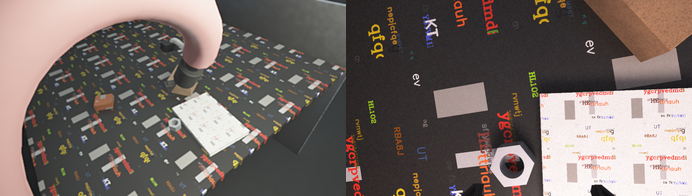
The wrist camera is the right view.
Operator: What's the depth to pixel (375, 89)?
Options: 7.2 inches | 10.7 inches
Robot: 10.7 inches
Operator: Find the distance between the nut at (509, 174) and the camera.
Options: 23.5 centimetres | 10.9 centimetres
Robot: 23.5 centimetres
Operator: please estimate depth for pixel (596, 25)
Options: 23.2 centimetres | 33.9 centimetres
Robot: 23.2 centimetres
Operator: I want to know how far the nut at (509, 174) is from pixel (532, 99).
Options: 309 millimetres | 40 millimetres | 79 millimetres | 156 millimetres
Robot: 79 millimetres
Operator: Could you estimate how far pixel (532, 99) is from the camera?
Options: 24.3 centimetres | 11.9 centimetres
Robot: 24.3 centimetres
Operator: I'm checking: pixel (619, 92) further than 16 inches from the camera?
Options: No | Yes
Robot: No
